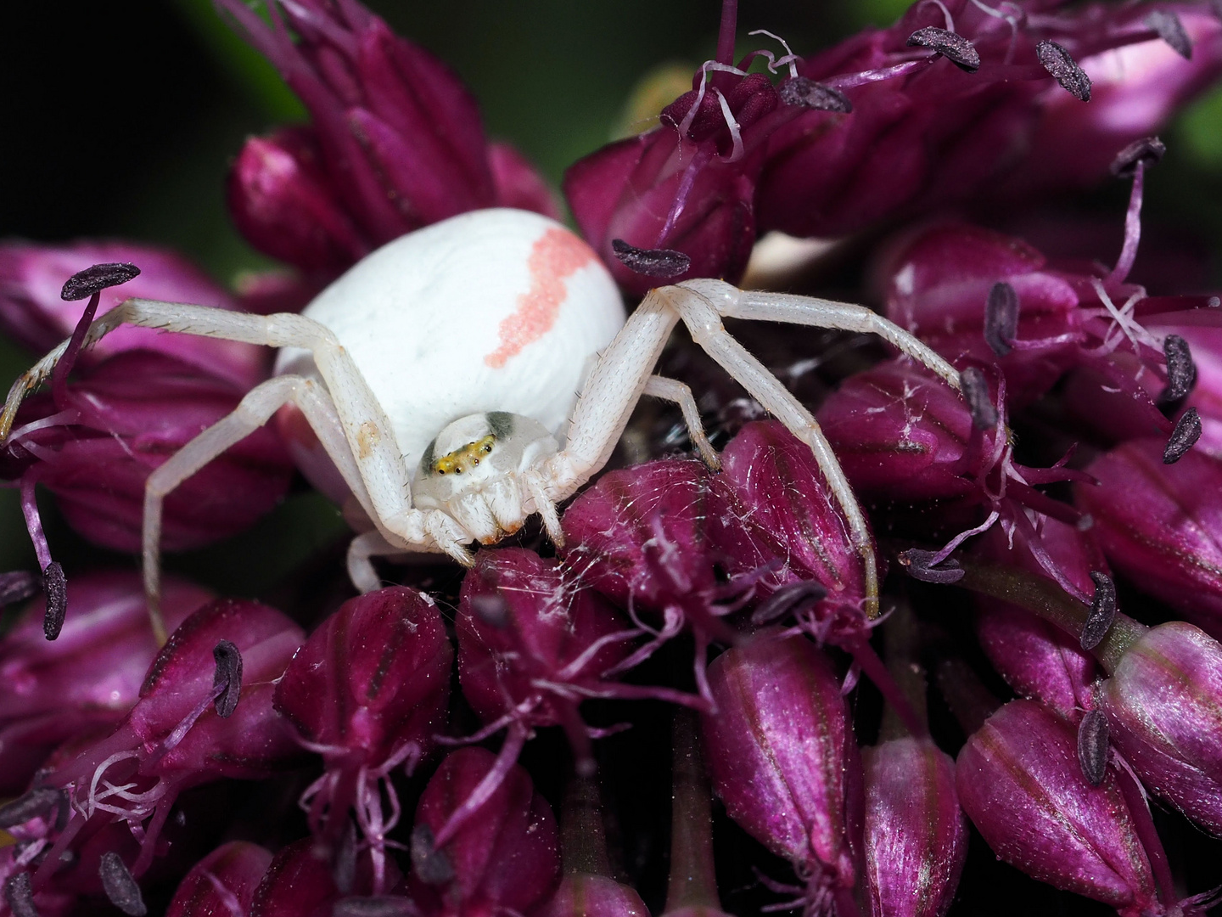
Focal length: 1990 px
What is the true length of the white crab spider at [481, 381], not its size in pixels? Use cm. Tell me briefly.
Around 1.7 centimeters, longest side.

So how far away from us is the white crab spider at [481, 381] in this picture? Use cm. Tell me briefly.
The camera is 3.6 centimeters from the white crab spider at [481, 381].

